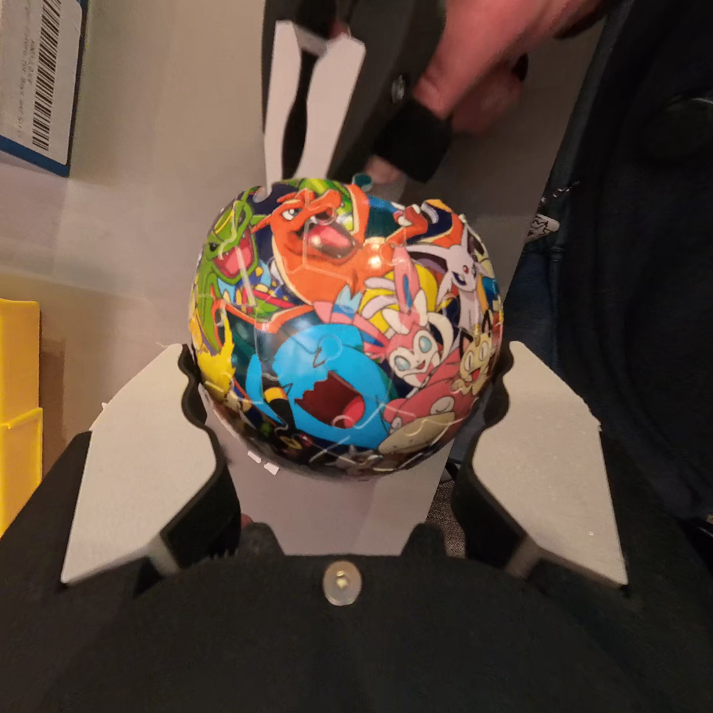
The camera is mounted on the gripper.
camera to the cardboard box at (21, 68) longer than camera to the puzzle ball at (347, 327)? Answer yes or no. yes
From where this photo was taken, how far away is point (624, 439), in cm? It's 24.9 cm away.
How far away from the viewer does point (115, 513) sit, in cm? Somewhere near 6.0 cm.
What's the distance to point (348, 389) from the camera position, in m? About 0.085 m from the camera.
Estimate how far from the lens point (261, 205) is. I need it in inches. Roughly 3.5 in.
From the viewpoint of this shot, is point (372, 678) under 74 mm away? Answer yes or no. yes
